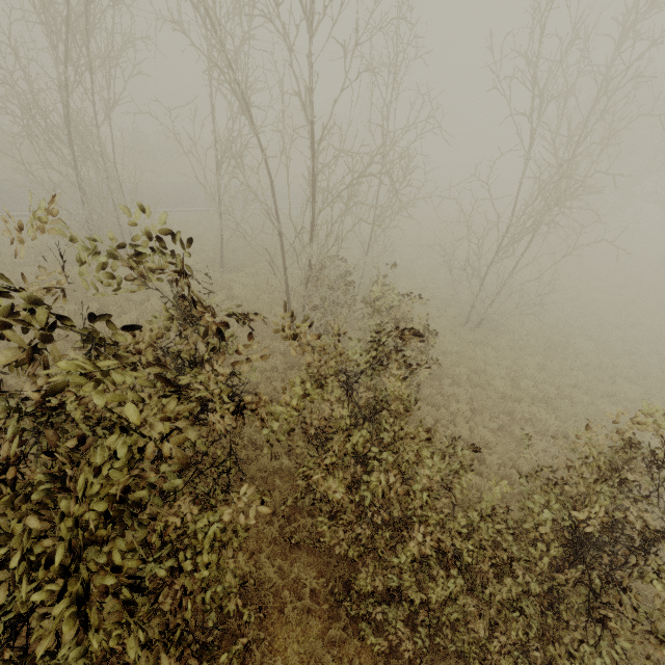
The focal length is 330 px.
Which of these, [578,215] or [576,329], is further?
[578,215]

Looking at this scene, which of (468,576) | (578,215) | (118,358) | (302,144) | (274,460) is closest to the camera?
(118,358)

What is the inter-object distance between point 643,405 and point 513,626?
116 inches

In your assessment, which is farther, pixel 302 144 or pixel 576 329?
pixel 302 144

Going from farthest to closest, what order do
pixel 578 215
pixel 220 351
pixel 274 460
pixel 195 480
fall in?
pixel 578 215 → pixel 274 460 → pixel 220 351 → pixel 195 480

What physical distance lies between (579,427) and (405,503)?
8874 mm

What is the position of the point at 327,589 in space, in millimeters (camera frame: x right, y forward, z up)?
(-83, 5879, -4547)

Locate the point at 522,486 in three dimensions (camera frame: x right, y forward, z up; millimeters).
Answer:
(2473, 4336, -2012)

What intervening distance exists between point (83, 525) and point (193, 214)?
66.0 feet

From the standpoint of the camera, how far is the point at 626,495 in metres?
4.55

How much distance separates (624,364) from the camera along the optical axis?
13422 mm

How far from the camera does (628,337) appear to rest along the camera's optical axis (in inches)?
616

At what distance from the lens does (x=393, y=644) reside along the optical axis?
4992 millimetres

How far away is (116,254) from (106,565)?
2.26m

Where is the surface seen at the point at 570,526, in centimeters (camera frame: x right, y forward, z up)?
(290, 404, -235)

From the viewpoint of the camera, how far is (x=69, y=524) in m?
1.92

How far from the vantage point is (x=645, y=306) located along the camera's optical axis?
19.1m

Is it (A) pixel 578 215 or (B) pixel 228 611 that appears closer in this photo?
(B) pixel 228 611

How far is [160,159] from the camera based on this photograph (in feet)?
106

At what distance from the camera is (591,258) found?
25.6m

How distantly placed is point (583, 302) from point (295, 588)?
19041mm
